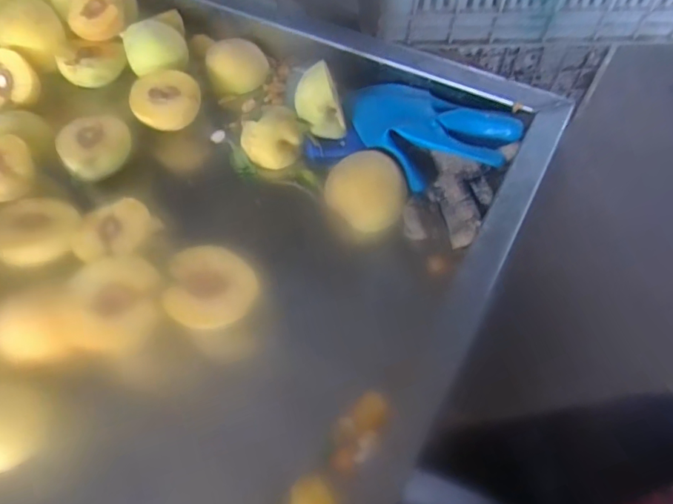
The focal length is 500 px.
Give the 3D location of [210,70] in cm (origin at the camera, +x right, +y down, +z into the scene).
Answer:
(-13.0, -18.9, 52.3)

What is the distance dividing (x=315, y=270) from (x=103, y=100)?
0.339 metres

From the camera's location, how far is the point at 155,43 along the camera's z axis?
52.6 cm

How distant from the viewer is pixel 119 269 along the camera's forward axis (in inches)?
15.35

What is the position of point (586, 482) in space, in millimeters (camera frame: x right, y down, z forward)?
(201, 185, 405)

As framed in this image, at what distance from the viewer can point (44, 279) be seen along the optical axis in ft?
1.278

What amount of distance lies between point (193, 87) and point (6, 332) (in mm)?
279

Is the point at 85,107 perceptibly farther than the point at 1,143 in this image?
Yes

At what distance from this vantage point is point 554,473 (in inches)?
16.97

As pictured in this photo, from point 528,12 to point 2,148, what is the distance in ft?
2.230

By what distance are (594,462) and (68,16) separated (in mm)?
653

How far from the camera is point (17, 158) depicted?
1.523ft

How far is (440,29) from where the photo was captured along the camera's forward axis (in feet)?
2.383

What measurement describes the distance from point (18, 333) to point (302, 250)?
0.225 metres

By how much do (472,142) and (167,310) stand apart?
285 mm

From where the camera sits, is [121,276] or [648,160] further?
[648,160]

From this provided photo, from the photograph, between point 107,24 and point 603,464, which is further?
point 107,24

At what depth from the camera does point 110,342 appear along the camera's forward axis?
1.182 feet

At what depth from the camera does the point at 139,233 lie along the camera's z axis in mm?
422

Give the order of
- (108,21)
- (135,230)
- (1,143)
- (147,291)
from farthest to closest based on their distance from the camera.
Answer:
(108,21) > (1,143) > (135,230) > (147,291)

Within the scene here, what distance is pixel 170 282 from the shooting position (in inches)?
15.03

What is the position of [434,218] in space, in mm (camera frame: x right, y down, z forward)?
(87, -30, 445)

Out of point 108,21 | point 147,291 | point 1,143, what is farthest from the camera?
point 108,21
